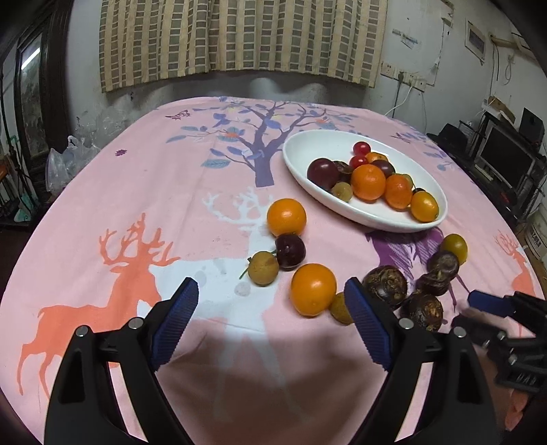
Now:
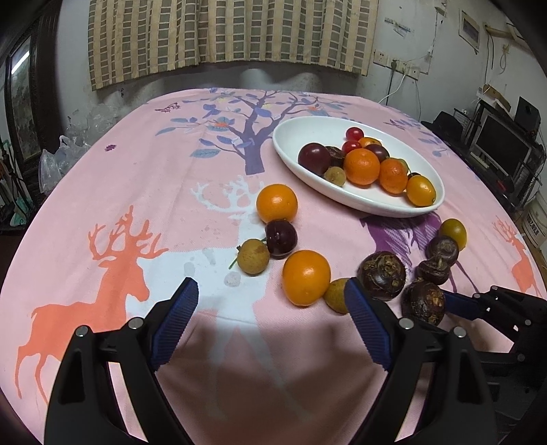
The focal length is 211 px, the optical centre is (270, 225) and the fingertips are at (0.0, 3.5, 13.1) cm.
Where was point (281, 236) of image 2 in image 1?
[290, 249]
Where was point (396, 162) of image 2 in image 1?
[401, 178]
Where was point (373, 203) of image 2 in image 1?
[378, 218]
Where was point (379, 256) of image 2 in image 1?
[383, 270]
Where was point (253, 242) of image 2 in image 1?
[264, 254]
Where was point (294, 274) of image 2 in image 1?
[301, 286]
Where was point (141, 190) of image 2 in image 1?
[152, 197]
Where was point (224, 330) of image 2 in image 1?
[233, 337]
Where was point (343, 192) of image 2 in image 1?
[349, 208]
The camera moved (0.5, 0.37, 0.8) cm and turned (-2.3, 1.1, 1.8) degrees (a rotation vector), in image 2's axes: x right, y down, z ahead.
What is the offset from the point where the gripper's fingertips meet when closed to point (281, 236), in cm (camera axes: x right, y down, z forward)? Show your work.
In image 1: (290, 249)
Lens distortion: small
Corrected for the turn = (290, 249) rotated by (2.3, -1.1, -1.8) degrees = (286, 240)
Disparity in x = 286 - 281 = 5 px, too small to triangulate
Estimated depth ≈ 15.9 cm
Right of the camera = (x - centre x) · depth / focal length = (281 - 270) · 15.9 / 211 = 0.8 cm
Down from the camera = (y - centre y) · depth / focal length = (236 - 225) · 15.9 / 211 = 0.8 cm
Offset = (right, down, depth) - fingertips = (0.8, 0.8, 15.9) - (0.0, 3.5, 13.1) = (0.8, -2.7, 2.8) cm
Is that point where the fingertips would close? no
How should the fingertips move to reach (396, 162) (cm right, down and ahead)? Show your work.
In image 1: (401, 178)
Lens distortion: too large to triangulate
Estimated depth ≈ 21.6 cm
Right of the camera ≈ 15.4 cm
Down from the camera ≈ -7.6 cm
Offset = (right, down, depth) - fingertips = (15.4, -7.6, 21.6) - (0.0, 3.5, 13.1) = (15.4, -11.1, 8.5) cm
Is that point where the fingertips would close? no
